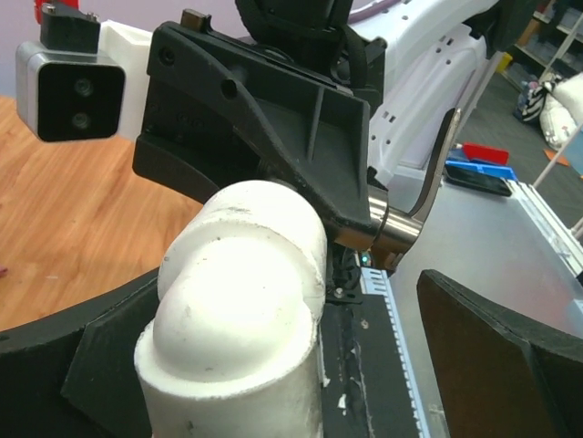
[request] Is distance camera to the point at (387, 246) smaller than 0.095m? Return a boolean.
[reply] false
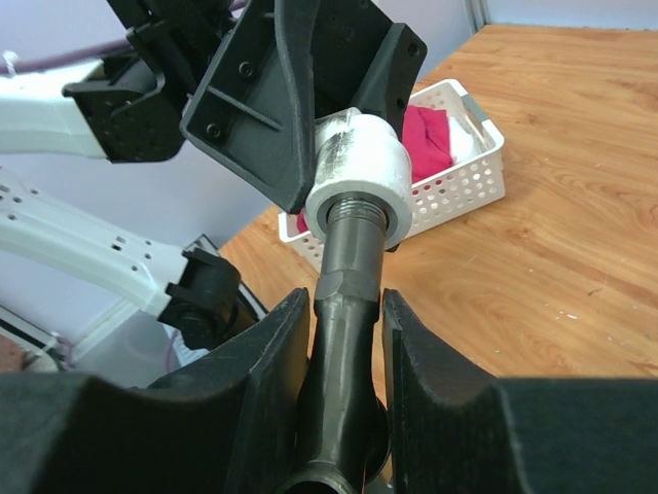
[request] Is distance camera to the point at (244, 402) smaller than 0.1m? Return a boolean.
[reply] true
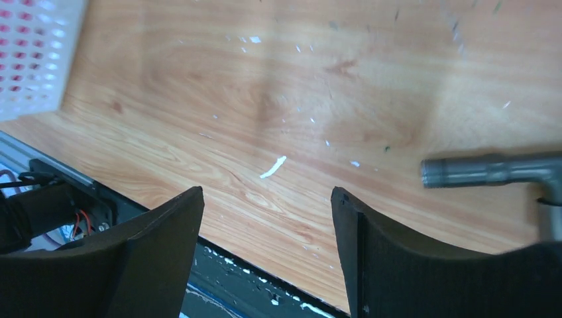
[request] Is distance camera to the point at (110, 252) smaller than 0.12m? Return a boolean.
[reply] true
